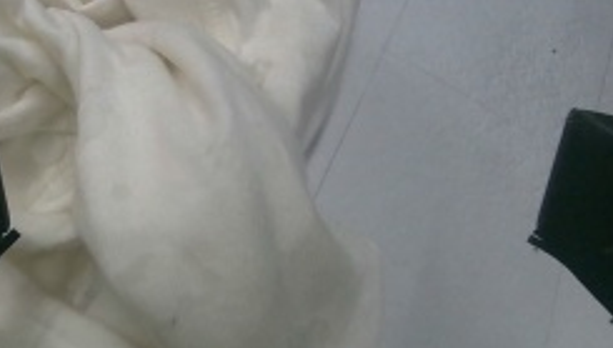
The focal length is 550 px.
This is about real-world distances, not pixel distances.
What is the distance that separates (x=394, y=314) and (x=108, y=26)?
124mm

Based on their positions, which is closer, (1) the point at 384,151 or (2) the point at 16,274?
(2) the point at 16,274

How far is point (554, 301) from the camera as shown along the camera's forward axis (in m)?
0.202

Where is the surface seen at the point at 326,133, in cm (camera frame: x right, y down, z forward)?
(0.6, -1.4, 19.7)

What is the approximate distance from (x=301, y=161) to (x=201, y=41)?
0.114 feet

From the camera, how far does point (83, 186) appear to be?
97mm

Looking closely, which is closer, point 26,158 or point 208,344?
point 208,344

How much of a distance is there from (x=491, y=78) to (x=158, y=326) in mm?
187

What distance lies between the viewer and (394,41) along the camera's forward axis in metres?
0.224

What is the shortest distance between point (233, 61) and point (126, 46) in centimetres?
2.5

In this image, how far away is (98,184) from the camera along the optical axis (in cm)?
9.6

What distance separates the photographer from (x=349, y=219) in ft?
0.615

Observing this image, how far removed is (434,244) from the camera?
19.5 centimetres

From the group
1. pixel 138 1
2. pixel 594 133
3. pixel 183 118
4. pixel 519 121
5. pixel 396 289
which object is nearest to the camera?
pixel 594 133

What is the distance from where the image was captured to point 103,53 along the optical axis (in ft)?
0.373

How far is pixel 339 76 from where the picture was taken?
0.684ft

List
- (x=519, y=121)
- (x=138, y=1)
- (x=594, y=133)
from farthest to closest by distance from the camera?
(x=519, y=121) > (x=138, y=1) > (x=594, y=133)

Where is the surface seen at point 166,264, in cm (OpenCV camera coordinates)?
(-2.4, 1.6, 9.2)

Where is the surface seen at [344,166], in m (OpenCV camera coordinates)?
(0.012, -0.003, 0.194)

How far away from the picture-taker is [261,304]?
97 mm

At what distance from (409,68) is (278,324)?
0.484 feet

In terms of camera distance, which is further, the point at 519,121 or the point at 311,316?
the point at 519,121

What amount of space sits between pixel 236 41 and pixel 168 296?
7.8cm
